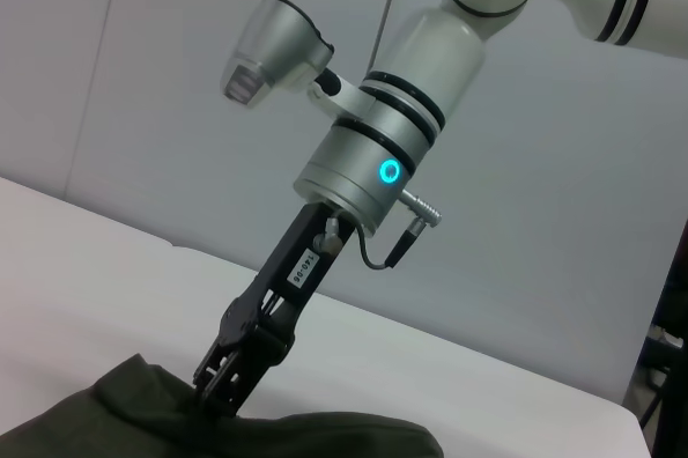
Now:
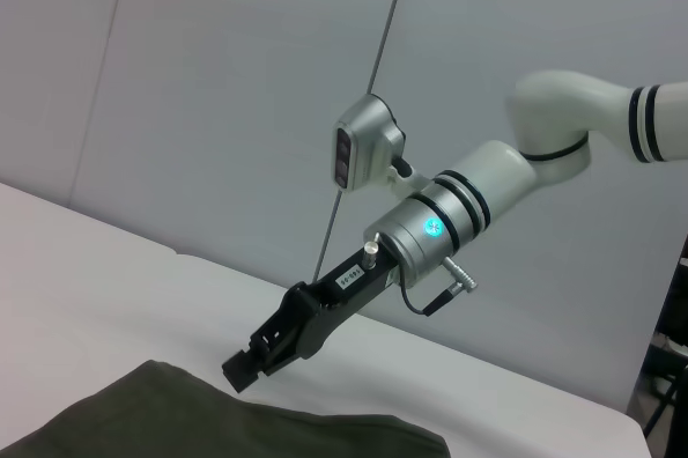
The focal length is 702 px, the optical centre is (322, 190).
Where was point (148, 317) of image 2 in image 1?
[143, 309]
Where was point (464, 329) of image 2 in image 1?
[459, 320]
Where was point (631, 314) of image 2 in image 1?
[627, 305]
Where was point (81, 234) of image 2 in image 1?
[77, 226]
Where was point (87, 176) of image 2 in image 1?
[82, 168]
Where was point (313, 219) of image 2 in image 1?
hidden
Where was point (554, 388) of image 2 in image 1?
[549, 379]
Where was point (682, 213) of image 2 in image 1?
[678, 205]
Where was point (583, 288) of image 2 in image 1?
[578, 280]
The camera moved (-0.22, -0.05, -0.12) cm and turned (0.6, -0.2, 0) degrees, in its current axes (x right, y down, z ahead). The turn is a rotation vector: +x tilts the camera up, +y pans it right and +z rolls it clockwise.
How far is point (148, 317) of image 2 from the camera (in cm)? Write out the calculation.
Match in image 1: (143, 309)
Lens distortion: small
With the camera's turn undone = (143, 309) rotated by (-0.6, 0.2, 0) degrees = (145, 316)
Disparity in x = 145 - 148 = -3 px, too small to triangulate
Estimated depth ≈ 64.5 cm
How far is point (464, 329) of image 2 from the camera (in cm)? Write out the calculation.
Match in image 1: (459, 320)
Lens distortion: small
With the camera's turn undone = (459, 320) rotated by (-0.6, 0.2, 0) degrees = (462, 328)
Disparity in x = 462 - 464 = -2 px, too small to triangulate
Estimated depth ≈ 82.1 cm
